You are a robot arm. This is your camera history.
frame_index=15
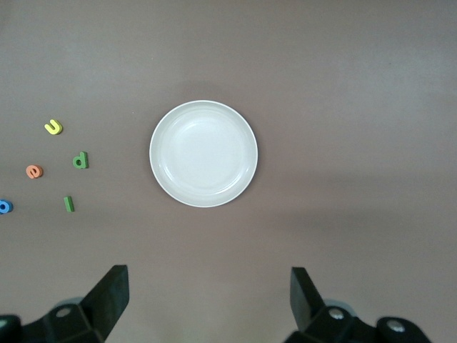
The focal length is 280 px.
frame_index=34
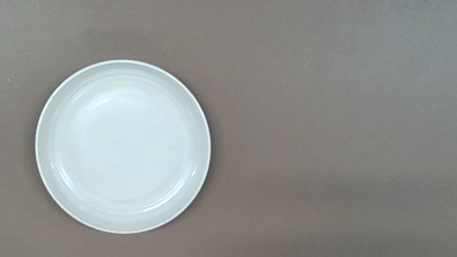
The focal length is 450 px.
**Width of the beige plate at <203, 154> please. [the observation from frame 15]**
The true width of the beige plate at <203, 154> is 20.1 cm.

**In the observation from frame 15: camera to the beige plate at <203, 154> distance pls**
In camera coordinates, the beige plate at <203, 154> has a depth of 52.9 cm.

